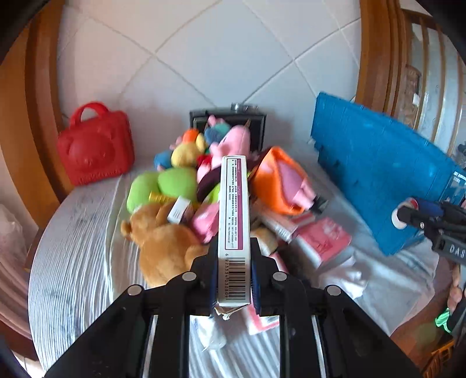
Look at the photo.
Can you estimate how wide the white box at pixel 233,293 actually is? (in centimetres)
Approximately 1.7 centimetres

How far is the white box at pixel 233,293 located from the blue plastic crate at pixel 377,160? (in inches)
Approximately 17.3 inches

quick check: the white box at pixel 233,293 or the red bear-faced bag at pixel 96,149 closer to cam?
The white box

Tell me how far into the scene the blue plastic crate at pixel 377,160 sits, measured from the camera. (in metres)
Approximately 0.317 metres

